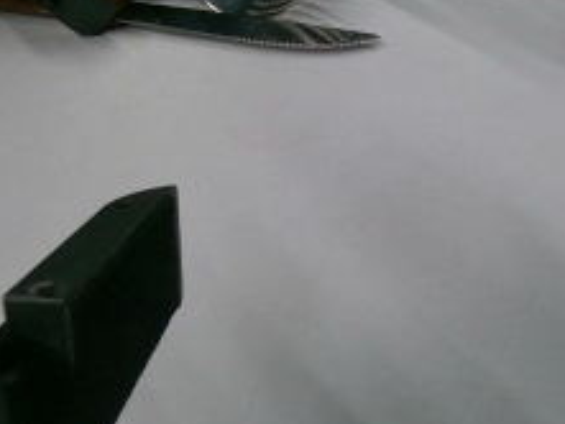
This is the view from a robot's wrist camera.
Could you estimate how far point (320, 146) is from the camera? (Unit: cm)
Close to 17.5 cm.

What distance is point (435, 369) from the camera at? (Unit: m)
0.128 m from the camera.

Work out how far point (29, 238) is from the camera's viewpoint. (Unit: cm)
Around 17.4 cm.

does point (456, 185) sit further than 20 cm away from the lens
no

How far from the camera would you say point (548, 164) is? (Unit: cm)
Maybe 15.5 cm.

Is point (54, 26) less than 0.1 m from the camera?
no

